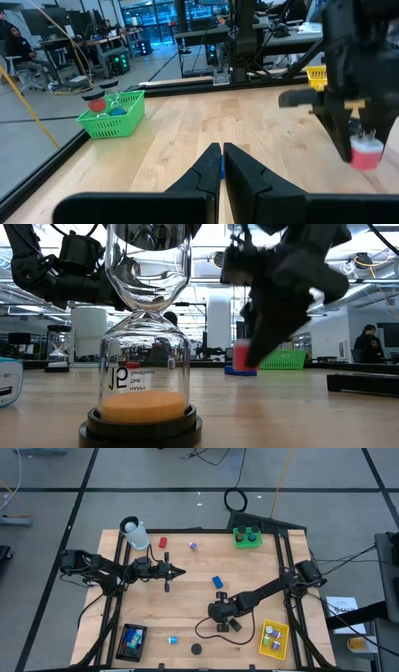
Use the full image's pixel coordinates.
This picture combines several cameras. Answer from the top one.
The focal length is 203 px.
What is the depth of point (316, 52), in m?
0.552
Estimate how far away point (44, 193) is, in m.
0.313
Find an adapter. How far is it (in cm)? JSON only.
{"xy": [366, 154], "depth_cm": 23.9}
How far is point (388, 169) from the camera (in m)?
0.272
